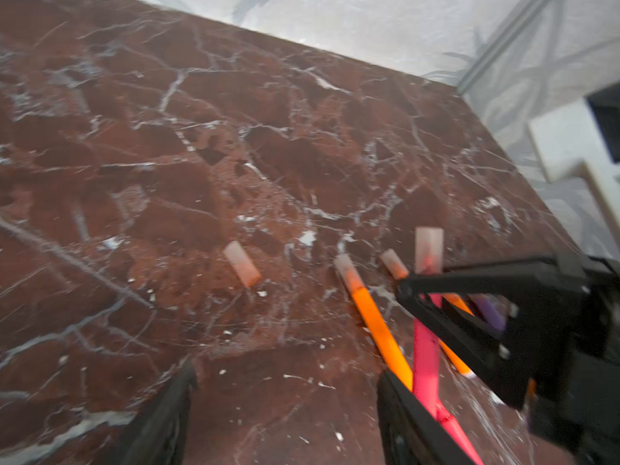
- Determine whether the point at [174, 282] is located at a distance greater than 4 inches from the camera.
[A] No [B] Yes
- B
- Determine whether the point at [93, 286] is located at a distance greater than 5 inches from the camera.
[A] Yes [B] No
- A
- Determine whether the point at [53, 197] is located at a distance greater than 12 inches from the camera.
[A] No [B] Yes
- A
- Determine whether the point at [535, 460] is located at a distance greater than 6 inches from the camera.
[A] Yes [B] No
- A
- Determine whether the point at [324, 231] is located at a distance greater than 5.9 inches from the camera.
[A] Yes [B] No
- A
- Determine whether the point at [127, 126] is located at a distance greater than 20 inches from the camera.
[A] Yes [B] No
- B
